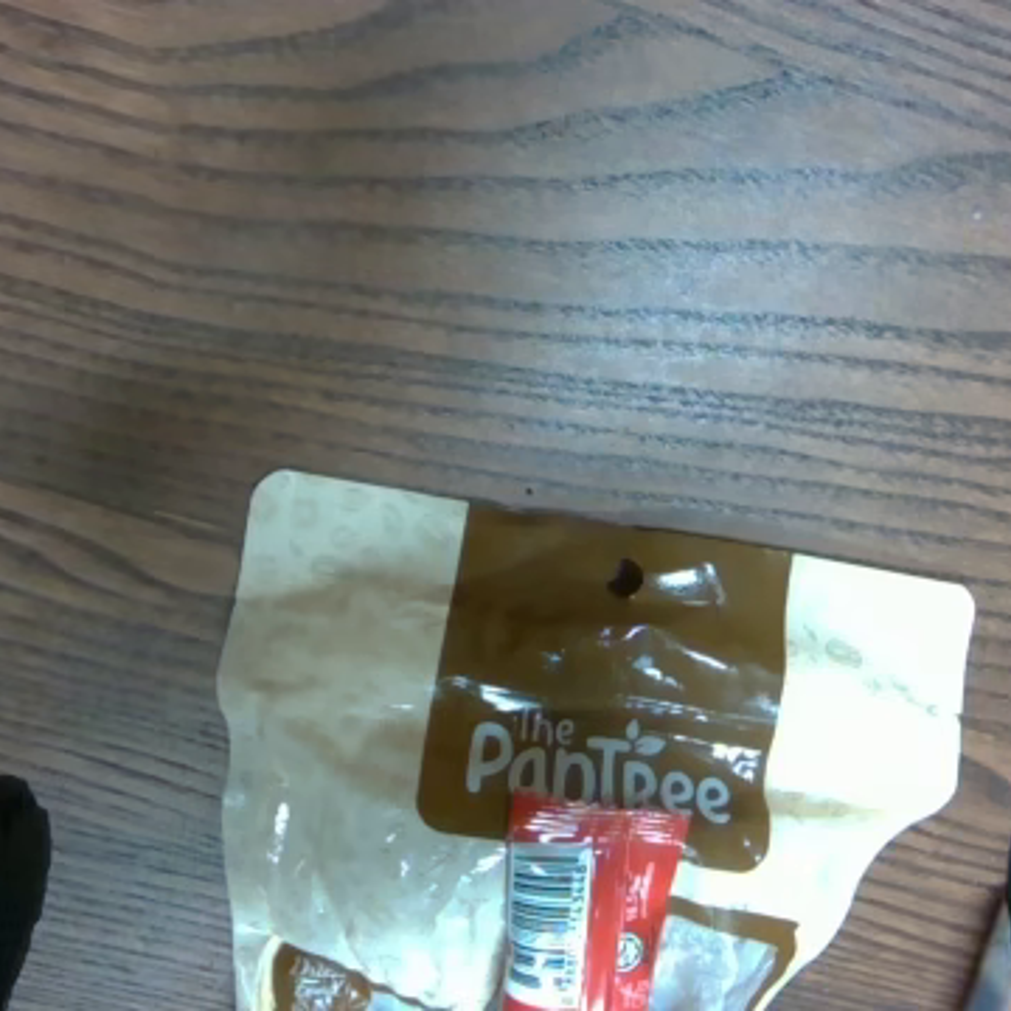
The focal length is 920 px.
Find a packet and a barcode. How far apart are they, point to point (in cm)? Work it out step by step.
Packet: at (478, 655), depth ≈ 18.1 cm
Barcode: at (549, 869), depth ≈ 17.2 cm
Gap across the image ≈ 4.1 cm
Depth gap = 18.1 - 17.2 = 0.9 cm
Total distance = sqrt(gap across the image^2 + depth gap^2) = sqrt(4.1^2 + 0.9^2) = 4.2 cm
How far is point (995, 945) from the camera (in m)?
0.217
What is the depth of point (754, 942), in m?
0.186
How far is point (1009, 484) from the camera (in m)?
0.197
